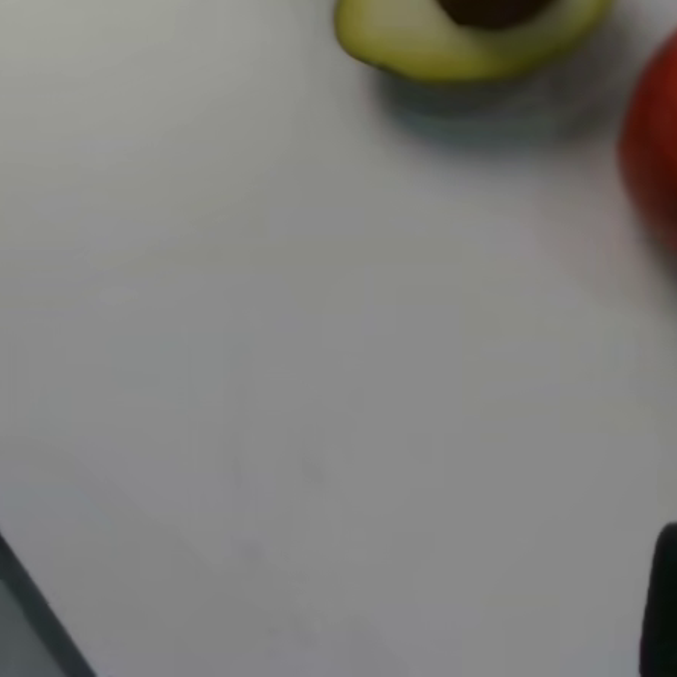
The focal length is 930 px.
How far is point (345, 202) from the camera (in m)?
0.317
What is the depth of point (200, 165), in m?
0.325
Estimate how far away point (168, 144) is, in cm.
32.7
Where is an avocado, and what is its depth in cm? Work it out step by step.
Pixel: (427, 12)
Edges: (336, 14), (606, 14)
Apparent size = 606 - 336 = 270 px
Actual size ≈ 8.2 cm
Distance = focal length · actual size / apparent size = 930 · 8.2 / 270 = 28.2 cm
